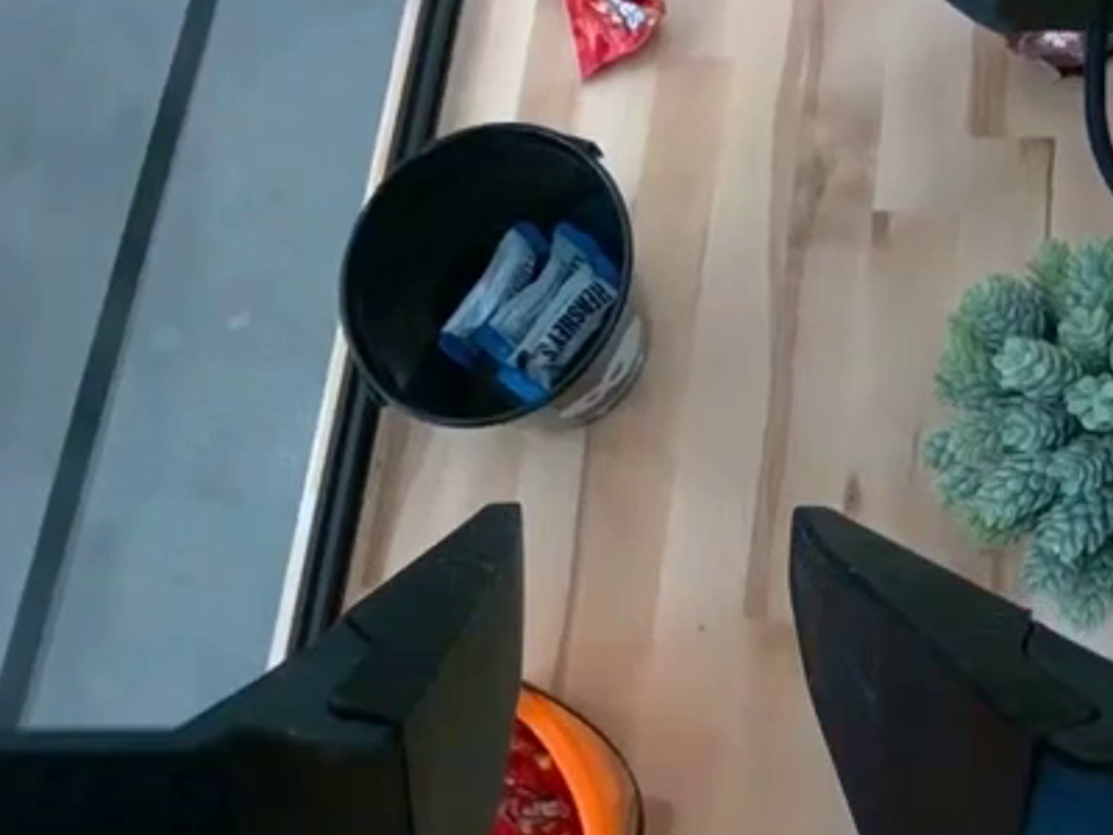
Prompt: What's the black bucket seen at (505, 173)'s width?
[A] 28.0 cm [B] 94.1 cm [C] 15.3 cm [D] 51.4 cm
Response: C

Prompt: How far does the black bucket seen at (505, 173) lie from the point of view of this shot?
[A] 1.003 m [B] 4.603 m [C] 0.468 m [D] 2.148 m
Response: C

